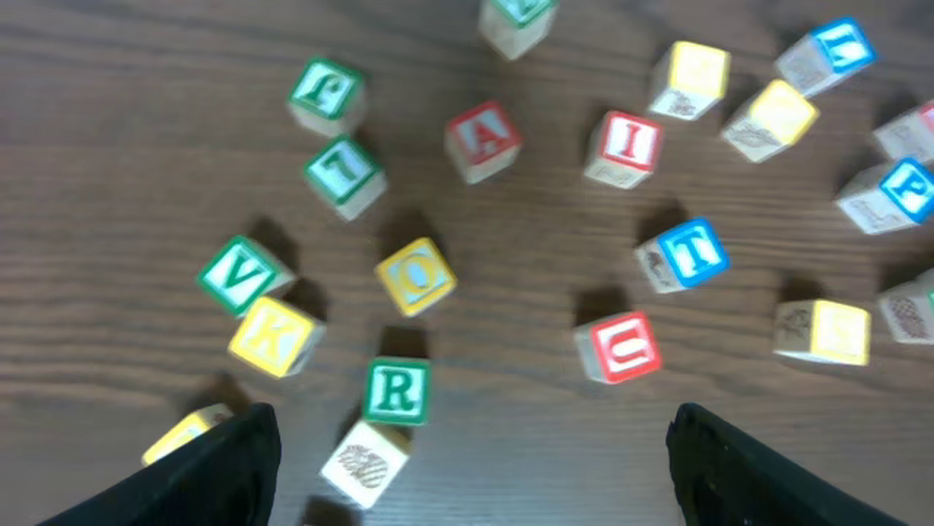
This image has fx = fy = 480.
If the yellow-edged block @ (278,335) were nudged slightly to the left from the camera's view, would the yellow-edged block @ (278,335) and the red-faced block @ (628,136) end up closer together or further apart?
further apart
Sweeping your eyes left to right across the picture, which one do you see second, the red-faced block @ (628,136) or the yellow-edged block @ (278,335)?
the red-faced block
